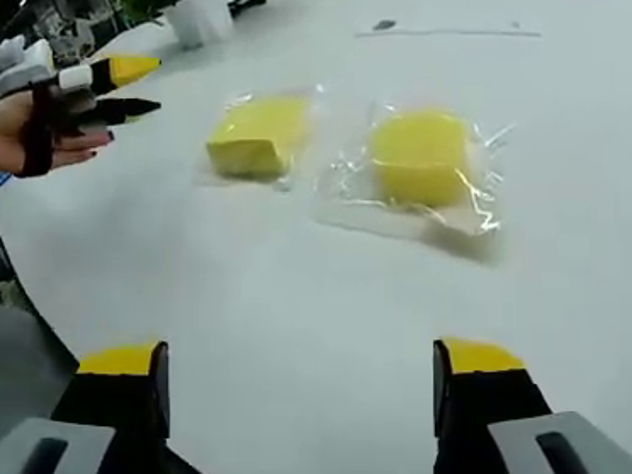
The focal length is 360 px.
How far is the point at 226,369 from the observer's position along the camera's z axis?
0.232 m

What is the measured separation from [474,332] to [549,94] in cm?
26.9

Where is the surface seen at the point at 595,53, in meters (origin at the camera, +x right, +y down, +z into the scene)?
(0.366, -0.216, 0.310)

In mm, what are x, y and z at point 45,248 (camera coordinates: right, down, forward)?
(-379, 31, 402)

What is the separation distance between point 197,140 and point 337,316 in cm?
31.7

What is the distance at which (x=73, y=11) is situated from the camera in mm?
4012

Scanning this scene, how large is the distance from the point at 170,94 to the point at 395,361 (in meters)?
0.600

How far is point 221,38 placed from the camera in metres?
0.720

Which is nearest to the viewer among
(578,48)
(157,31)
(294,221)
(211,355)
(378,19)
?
(211,355)

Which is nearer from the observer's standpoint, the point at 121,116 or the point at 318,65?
the point at 121,116

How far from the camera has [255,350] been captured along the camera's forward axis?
23.6 centimetres

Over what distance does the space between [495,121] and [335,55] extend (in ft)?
0.911

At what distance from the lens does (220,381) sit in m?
0.227

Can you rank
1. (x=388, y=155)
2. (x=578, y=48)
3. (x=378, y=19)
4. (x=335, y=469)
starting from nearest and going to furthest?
(x=335, y=469) → (x=388, y=155) → (x=578, y=48) → (x=378, y=19)

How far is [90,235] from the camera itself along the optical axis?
1.257 ft

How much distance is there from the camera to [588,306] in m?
0.177

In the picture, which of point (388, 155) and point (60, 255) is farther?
point (60, 255)

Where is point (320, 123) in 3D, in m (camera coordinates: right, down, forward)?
(0.005, -0.124, 0.377)

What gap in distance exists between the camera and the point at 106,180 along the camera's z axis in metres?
0.456

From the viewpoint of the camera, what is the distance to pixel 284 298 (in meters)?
0.256

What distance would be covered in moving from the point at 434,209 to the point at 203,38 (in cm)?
71.3

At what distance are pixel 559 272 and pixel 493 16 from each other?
44.9cm

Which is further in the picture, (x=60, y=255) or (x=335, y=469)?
(x=60, y=255)
